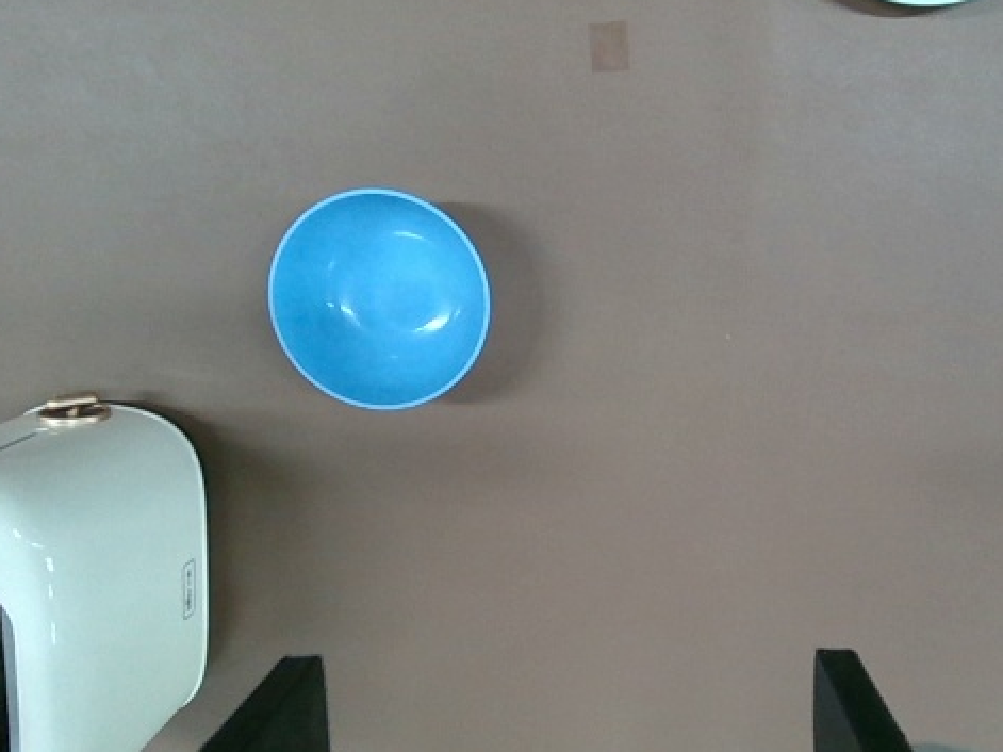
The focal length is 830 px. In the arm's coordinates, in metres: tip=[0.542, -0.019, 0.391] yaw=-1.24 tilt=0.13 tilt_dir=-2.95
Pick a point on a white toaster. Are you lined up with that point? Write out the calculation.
White toaster: pixel (67, 627)
Going straight down, the gripper lands at: (621, 321)
Gap right in the picture ≈ -0.298 m
Gap up in the picture ≈ -0.135 m
Picture right, in the arm's axes = (cos(yaw), sin(yaw)) = (cos(-1.24), sin(-1.24)) = (0.325, -0.946)
Picture up, in the arm's axes = (-sin(yaw), cos(yaw)) = (0.946, 0.325)
Move = gap right × picture right + gap up × picture up = -0.298 × (0.325, -0.946) + (-0.135) × (0.946, 0.325) = (-0.225, 0.238) m
Goal = tip + move = (0.542, -0.019) + (-0.225, 0.238) = (0.317, 0.219) m
Distance to move = √((-0.225)² + 0.238²) = 0.328 m
Lined up (within 0.02 m)? 0.328 ≥ 0.02, so no
